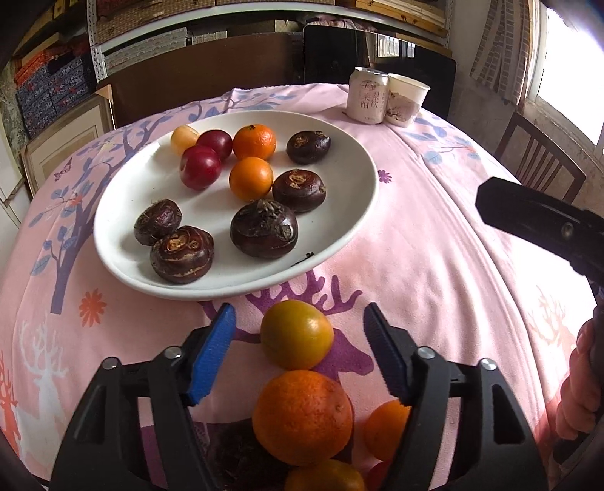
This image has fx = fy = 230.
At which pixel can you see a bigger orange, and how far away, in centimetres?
(x=302, y=416), 7.3 centimeters
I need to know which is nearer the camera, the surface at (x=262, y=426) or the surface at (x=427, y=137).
the surface at (x=262, y=426)
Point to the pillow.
not in frame
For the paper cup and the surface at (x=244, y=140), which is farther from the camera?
the paper cup
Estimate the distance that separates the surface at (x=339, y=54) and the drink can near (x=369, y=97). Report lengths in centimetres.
77.1 centimeters
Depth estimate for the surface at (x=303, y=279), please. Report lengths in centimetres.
15.3 centimeters
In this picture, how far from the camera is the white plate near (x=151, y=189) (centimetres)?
20.3 centimeters
